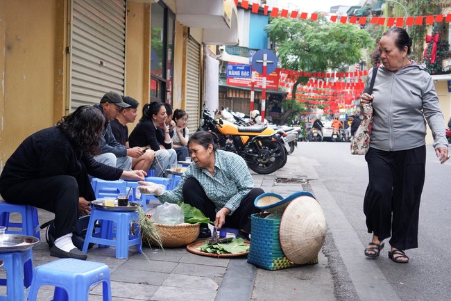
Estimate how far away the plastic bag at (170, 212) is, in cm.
497.7
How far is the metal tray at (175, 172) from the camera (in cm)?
754.3
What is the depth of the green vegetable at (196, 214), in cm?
510.5
